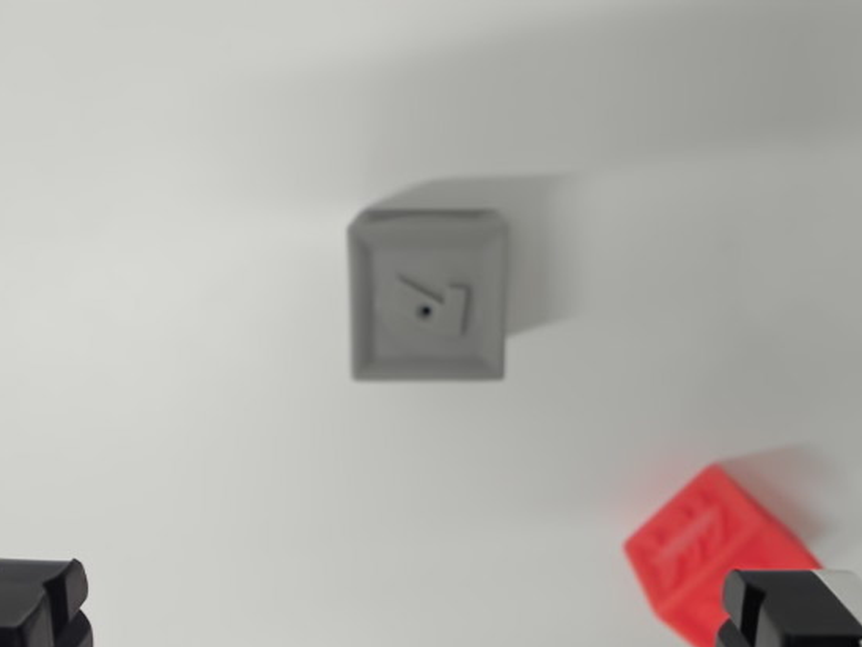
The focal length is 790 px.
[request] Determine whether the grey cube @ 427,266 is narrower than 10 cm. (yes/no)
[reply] Yes.
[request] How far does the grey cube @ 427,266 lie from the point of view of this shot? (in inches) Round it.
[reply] It's about 11 in away.
